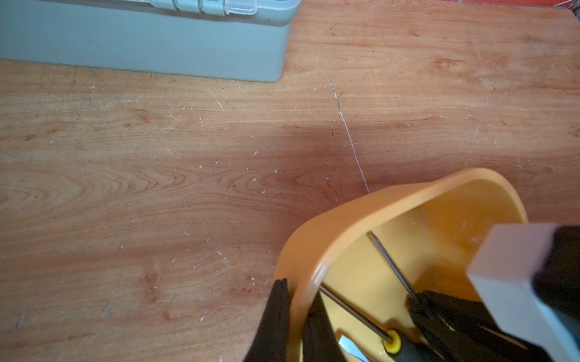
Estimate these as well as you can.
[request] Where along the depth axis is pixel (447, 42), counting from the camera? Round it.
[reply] 0.35 m from the camera.
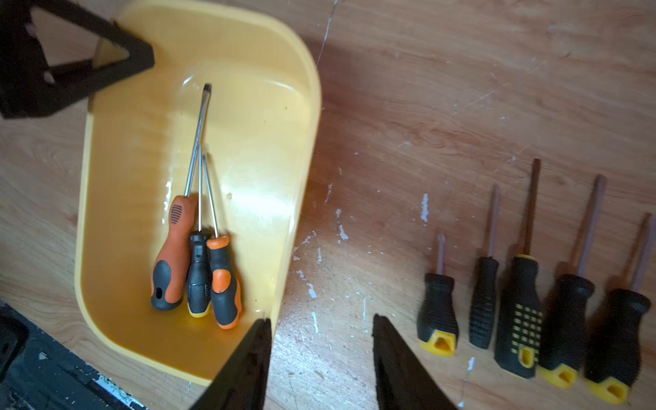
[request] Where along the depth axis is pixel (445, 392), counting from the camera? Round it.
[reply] 0.21 m from the camera.
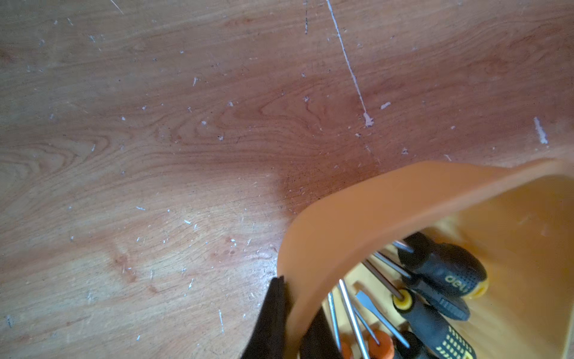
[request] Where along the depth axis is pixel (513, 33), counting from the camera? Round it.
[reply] 0.18 m from the camera.
